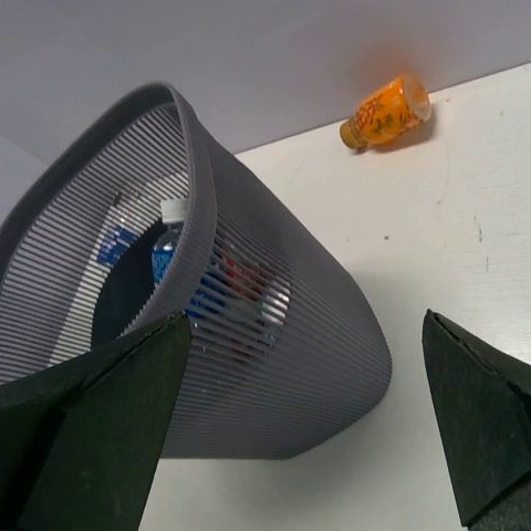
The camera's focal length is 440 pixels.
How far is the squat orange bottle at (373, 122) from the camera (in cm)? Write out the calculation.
Actual size ≈ 12.5 cm
Edges: (343, 141), (425, 90)
Apparent size = √((425 − 343)² + (141 − 90)²) = 97 px
Distance from the camera = focal length × actual size / apparent size = 440 × 12.5 / 97 = 56.7 cm
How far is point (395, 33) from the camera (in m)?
0.514
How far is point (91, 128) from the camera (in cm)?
36.7
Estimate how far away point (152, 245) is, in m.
0.452
